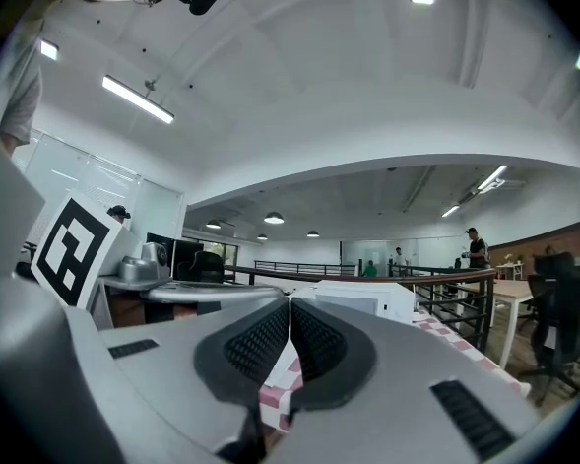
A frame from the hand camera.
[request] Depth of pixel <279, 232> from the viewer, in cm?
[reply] 631 centimetres.
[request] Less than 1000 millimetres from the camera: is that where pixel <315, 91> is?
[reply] No.
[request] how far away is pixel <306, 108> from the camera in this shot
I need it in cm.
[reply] 190 centimetres.
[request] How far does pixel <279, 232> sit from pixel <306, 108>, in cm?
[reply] 488 centimetres.
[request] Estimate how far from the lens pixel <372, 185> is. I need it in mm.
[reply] 3999 millimetres.
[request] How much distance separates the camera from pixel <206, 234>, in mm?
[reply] 5685 millimetres.
